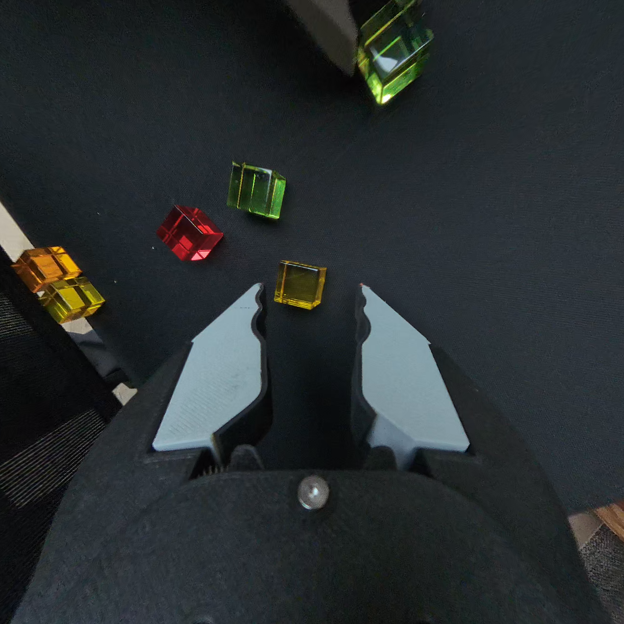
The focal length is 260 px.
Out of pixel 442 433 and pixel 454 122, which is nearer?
pixel 442 433

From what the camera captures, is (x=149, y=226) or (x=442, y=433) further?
(x=149, y=226)

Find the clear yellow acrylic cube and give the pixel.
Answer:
(300, 284)

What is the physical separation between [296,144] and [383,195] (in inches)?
2.35

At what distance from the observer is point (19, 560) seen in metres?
0.13

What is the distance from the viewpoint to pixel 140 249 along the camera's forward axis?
7.66 inches

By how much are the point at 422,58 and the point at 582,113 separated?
8.5 centimetres

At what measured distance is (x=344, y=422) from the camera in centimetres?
19.0

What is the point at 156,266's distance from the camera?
0.20 m

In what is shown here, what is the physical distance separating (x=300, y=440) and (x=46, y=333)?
8.09 inches

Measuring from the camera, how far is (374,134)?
0.483 ft

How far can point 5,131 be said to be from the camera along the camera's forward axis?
0.606 ft

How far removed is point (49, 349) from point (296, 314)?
0.597 feet

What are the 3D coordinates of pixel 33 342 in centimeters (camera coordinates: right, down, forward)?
(-19.5, 2.1, 18.4)

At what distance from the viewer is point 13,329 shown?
0.582 feet

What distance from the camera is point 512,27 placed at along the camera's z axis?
127 mm

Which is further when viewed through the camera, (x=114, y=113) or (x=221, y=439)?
(x=114, y=113)

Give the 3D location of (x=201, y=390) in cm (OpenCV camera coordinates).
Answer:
(-3.1, 2.2, 7.5)
